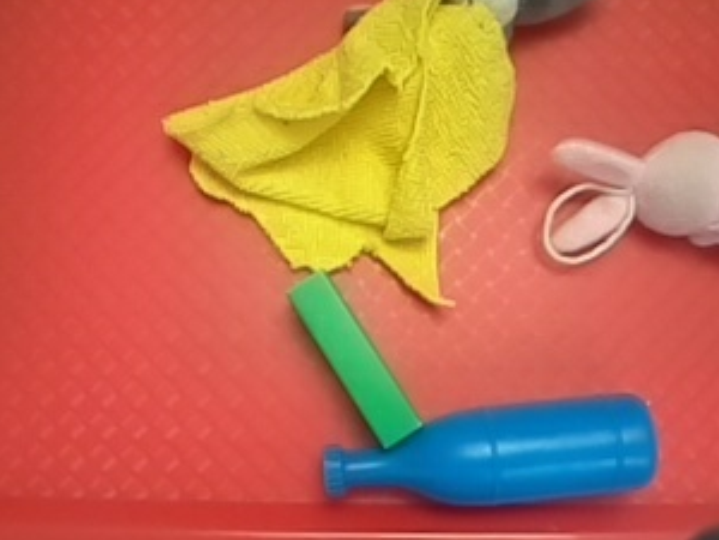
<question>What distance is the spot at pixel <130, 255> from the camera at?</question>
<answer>28.4 centimetres.</answer>
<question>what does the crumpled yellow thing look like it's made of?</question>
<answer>it looks like a soft, textured fabric.</answer>
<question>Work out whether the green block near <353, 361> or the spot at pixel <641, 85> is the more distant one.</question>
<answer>The spot at pixel <641, 85>.</answer>
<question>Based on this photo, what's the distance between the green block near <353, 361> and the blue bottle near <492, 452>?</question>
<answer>5.3 centimetres.</answer>
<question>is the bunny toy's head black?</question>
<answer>no, it's pale pinkish</answer>
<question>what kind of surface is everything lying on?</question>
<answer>it's all on a red surface with a faint textured pattern.</answer>
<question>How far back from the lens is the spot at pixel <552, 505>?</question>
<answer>26.8 centimetres.</answer>
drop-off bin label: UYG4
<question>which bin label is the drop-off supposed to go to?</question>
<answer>the drop-off bin label is UYG4.</answer>
